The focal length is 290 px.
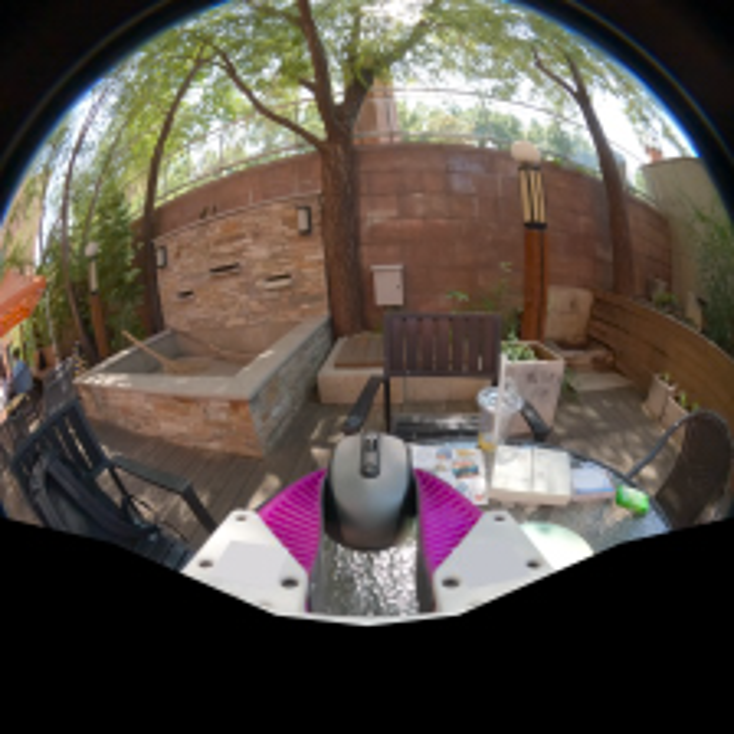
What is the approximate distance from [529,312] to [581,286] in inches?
71.24

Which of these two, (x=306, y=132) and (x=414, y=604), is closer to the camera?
(x=414, y=604)

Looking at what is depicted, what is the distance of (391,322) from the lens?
3.703ft

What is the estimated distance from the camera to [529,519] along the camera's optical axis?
34.3 centimetres

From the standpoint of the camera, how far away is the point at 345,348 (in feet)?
8.745

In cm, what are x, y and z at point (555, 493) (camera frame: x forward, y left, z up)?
(35.3, -30.3, -20.5)

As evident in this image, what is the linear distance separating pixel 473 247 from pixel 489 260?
244 millimetres

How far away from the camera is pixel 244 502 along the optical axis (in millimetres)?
1278

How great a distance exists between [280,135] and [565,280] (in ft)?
13.197

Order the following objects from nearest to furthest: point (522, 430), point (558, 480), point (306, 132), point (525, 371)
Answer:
point (558, 480), point (525, 371), point (522, 430), point (306, 132)

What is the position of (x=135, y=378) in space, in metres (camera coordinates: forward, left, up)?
(1.816, 1.955, -0.105)

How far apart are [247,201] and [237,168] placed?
1.935 ft

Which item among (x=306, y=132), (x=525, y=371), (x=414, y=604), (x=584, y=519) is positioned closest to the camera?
(x=414, y=604)

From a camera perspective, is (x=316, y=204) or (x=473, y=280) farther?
(x=473, y=280)

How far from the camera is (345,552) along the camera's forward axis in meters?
0.337

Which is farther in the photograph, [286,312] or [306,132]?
[286,312]

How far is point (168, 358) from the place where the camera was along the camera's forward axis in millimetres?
3433

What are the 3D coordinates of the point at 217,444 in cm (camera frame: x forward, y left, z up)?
(165.8, 98.6, -51.4)

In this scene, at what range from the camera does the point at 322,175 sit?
8.203 ft

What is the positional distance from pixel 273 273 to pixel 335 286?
0.803 metres

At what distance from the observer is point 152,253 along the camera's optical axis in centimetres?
308.9

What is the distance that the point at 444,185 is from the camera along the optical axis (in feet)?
8.798

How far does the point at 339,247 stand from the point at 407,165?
129.7 centimetres
